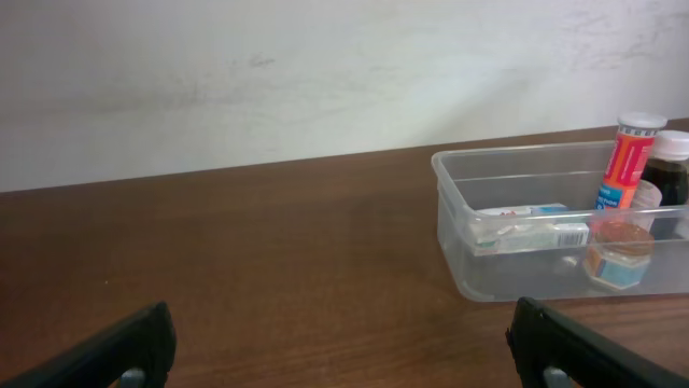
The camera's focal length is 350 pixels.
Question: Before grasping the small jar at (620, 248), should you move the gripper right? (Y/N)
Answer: Y

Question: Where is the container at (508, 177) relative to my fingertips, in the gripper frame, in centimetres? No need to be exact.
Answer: 18 cm to the right; 8 cm down; 28 cm forward

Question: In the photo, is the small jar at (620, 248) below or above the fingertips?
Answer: above

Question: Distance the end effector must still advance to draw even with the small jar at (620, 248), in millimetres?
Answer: 165 mm

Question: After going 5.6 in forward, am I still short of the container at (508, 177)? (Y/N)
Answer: Y

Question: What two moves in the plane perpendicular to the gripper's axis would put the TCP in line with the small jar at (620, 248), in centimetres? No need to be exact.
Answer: 23 cm to the right; 9 cm down

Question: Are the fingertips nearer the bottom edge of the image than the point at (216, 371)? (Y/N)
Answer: N

